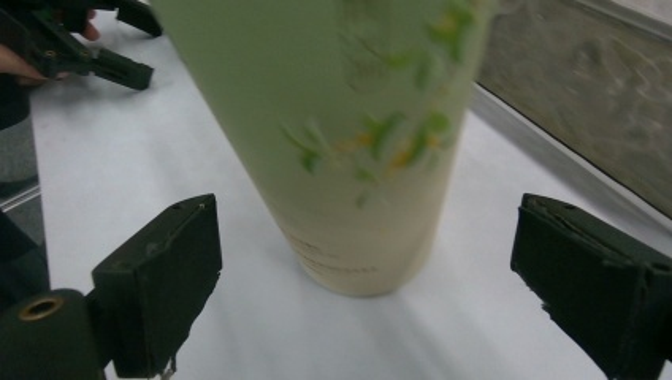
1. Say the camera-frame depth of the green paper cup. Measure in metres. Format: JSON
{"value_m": 0.072}
